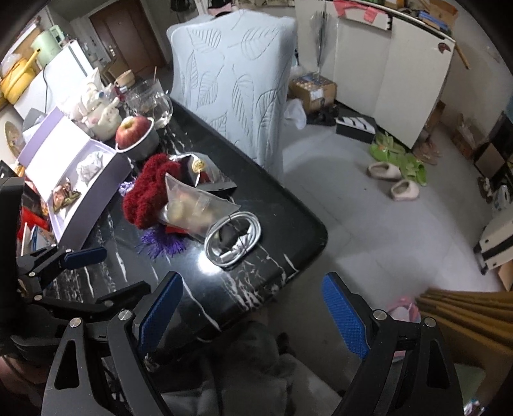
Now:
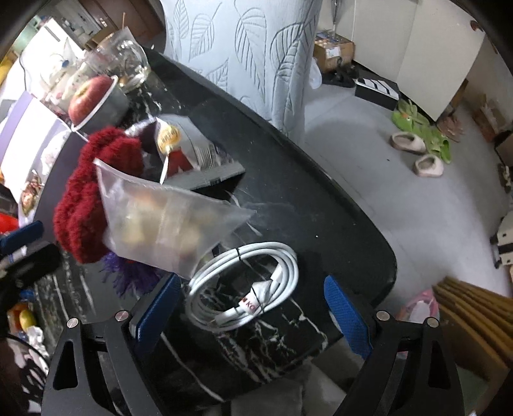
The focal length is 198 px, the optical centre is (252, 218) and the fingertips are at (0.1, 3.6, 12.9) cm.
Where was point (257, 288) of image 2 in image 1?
[241, 237]
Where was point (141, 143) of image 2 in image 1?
[181, 166]
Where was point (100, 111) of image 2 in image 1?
[142, 142]
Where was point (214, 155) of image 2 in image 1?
[221, 176]
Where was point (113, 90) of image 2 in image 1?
[151, 128]
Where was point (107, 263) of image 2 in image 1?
[144, 239]
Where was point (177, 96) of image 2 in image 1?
[194, 139]
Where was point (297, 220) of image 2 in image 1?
[264, 207]
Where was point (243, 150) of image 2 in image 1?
[237, 174]
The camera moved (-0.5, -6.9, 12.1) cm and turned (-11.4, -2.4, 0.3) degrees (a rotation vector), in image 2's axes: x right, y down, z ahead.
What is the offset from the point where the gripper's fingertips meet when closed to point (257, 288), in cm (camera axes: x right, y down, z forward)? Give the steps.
In image 1: (241, 237)
Lens distortion: small
Without the rotation = (241, 237) rotated by (11.4, 2.4, -0.3) degrees = (249, 198)
Shift in y = 198 − 288 = -90 px
Pixels from centre = 198 − 218 = -20 px
Depth = (focal length × move down − pixels from centre × move ahead) / shift = (198 × (-6.9) − (-20) × 12.1) / (-90) = (-1366.2 − (-242)) / (-90) = -1124.2 / (-90) = 12.5 cm
Right of the camera ≈ 0.4 cm
Down from the camera ≈ 4.6 cm
From the fingertips = (right, down, depth) − fingertips = (0.4, 4.6, 12.5) − (0.1, 3.6, 12.9) = (0.3, 1.0, -0.4) cm
Would the fingertips close on that exact spot? yes
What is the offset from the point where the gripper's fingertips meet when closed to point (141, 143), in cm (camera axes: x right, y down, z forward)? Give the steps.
In image 1: (181, 166)
Lens distortion: too large to triangulate
Estimated depth ≈ 15.0 cm
Right of the camera ≈ -10.0 cm
Down from the camera ≈ -6.8 cm
From the fingertips = (right, down, depth) − fingertips = (-10.0, -6.8, 15.0) − (0.1, 3.6, 12.9) = (-10.1, -10.4, 2.1) cm
Would the fingertips close on that exact spot? no
